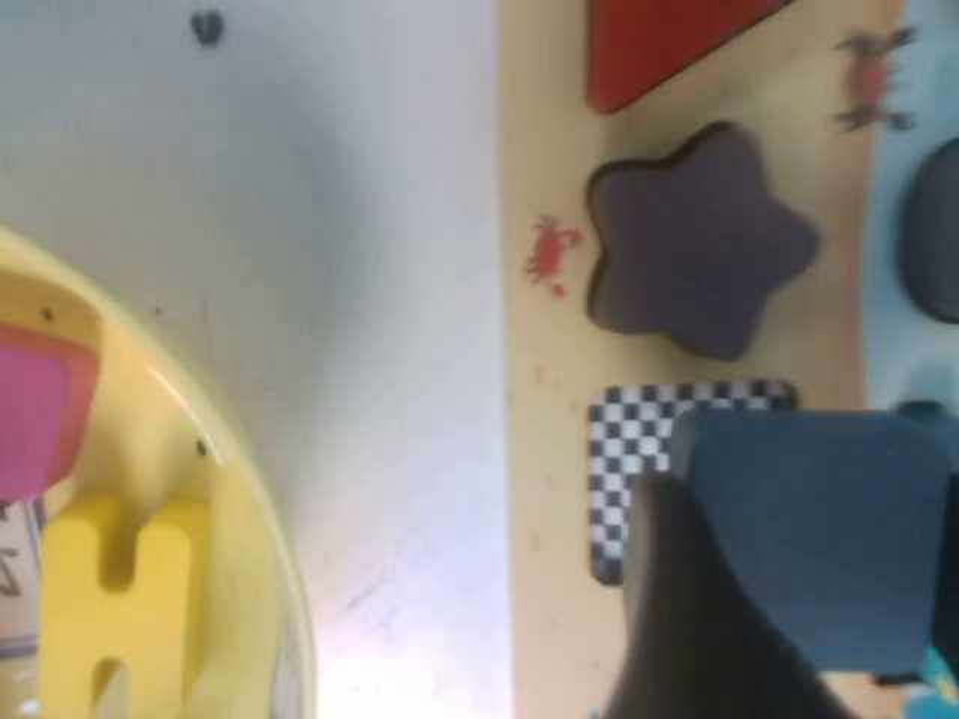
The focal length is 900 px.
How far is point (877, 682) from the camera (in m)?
0.162
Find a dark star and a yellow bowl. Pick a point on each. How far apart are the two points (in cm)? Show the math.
Dark star: pixel (697, 238), depth ≈ 13.9 cm
Yellow bowl: pixel (158, 442), depth ≈ 14.6 cm
Gap across the image ≈ 9.1 cm
Depth gap = 14.6 - 13.9 = 0.7 cm
Total distance = √(gap across the image² + depth gap²) = √(9.1² + 0.7²) = 9.1 cm
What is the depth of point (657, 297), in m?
0.141
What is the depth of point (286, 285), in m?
0.145
